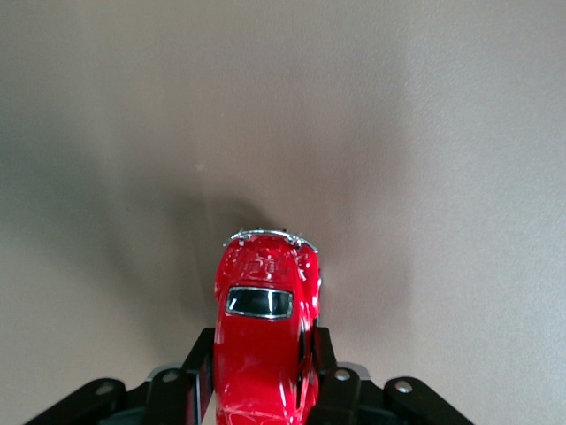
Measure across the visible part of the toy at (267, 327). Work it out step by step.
True size ≈ 3.8 cm
Edge pixels: (215, 326), (312, 328)
Apparent size = √((312 - 215)² + (328 - 326)²) = 97 px
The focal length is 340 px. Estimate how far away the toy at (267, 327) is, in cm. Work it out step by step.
Distance from the camera = focal length · true size / apparent size = 340 · 3.8 / 97 = 13.3 cm
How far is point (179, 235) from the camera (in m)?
0.157
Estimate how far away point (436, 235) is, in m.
0.136
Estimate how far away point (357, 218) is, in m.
0.140
